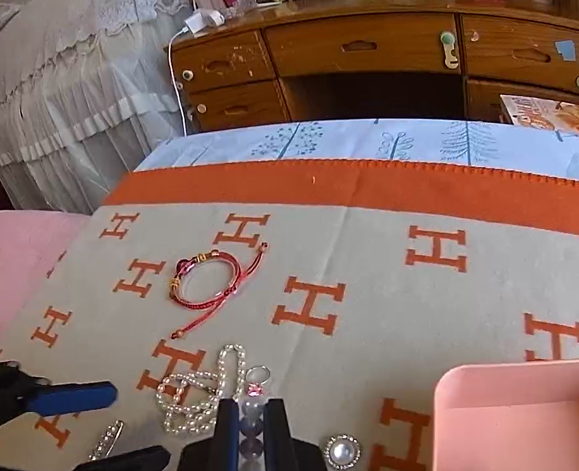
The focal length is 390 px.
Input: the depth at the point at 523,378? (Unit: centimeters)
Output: ~15.5cm
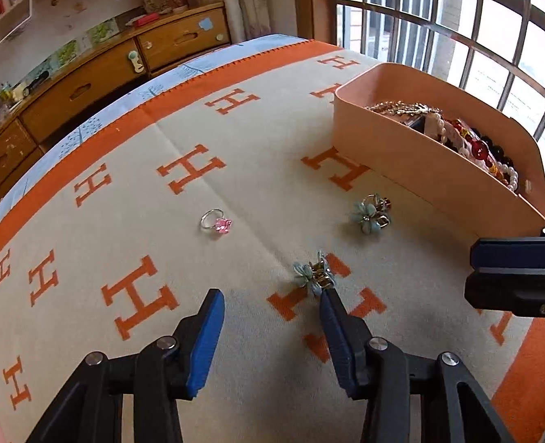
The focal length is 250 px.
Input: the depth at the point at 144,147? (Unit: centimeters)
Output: ~22.3cm
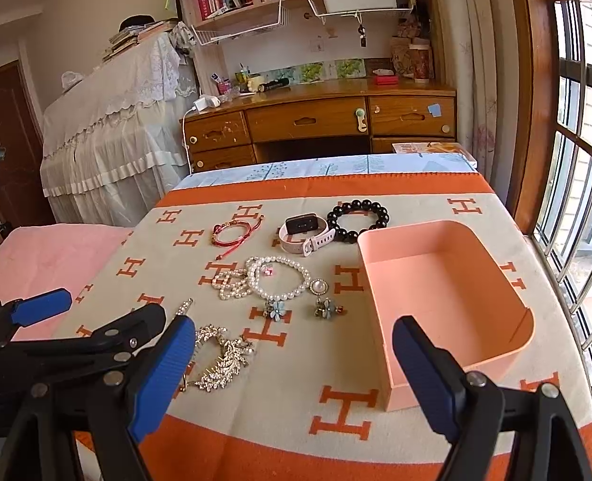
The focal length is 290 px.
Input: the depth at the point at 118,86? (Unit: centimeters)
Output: ~121.9cm
